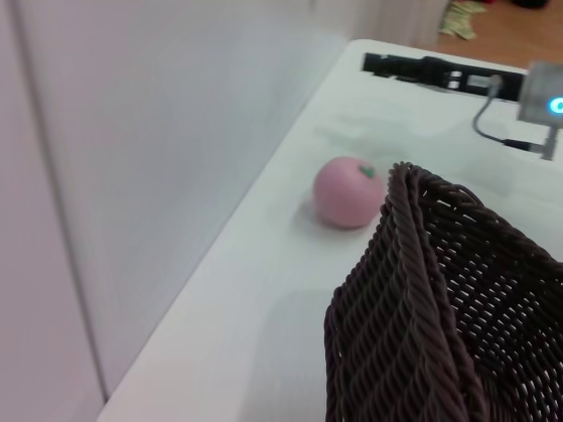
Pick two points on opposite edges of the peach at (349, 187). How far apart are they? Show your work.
Real size ≈ 6.4 cm
Edges: (338, 227), (358, 158)
Size in the image = √((358 - 338)² + (227 - 158)²) = 72 px
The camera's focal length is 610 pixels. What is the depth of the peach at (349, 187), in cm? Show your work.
Depth = focal length · real size / size in the image = 610 · 6.4 / 72 = 54.2 cm
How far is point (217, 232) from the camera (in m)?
0.52
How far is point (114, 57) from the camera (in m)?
0.31
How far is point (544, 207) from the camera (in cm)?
59.9
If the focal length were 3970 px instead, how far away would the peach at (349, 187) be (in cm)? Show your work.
Depth = focal length · real size / size in the image = 3970 · 6.4 / 72 = 352.9 cm
